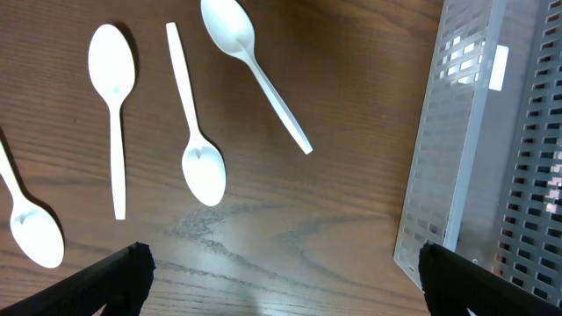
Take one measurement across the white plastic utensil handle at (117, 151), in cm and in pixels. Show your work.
Actual span ≈ 10.2 cm
Endpoints: (116, 106), (119, 219)
Span in pixels = √((119 − 116)² + (219 − 106)²) = 113 px
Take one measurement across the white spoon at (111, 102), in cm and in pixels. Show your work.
Actual span ≈ 14.1 cm
Endpoints: (111, 25), (111, 187)
Span in pixels = 187 − 25 = 162 px
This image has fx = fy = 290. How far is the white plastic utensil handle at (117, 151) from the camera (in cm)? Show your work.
Depth = focal length × actual span ÷ span in pixels = 290 × 10.2 ÷ 113 = 26.2 cm
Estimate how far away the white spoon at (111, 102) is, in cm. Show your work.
Depth = focal length × actual span ÷ span in pixels = 290 × 14.1 ÷ 162 = 25.2 cm
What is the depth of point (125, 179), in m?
0.257
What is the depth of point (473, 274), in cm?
7.1
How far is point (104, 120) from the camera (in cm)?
25.2
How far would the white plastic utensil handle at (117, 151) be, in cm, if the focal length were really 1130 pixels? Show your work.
Depth = focal length × actual span ÷ span in pixels = 1130 × 10.2 ÷ 113 = 102.0 cm
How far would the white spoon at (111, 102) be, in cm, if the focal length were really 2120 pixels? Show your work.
Depth = focal length × actual span ÷ span in pixels = 2120 × 14.1 ÷ 162 = 184.5 cm
